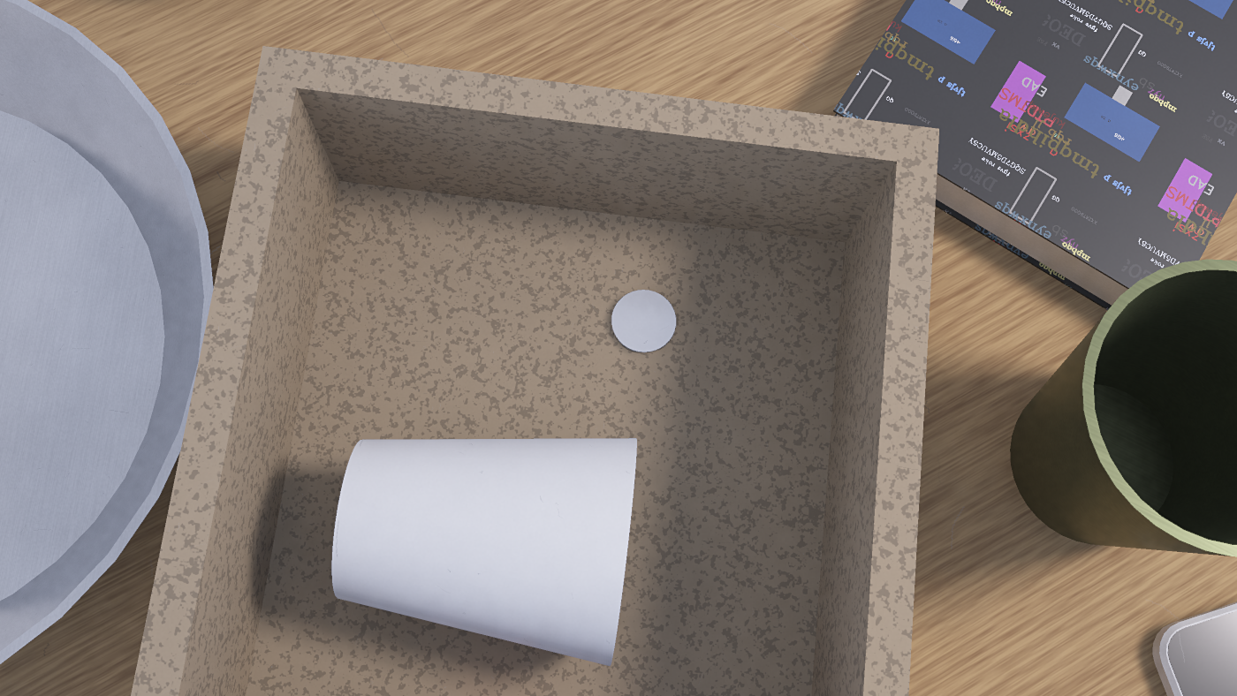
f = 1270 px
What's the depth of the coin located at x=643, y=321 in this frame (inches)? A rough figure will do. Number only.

17

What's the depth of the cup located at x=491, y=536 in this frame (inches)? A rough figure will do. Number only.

14

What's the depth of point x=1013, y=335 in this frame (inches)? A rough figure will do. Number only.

17

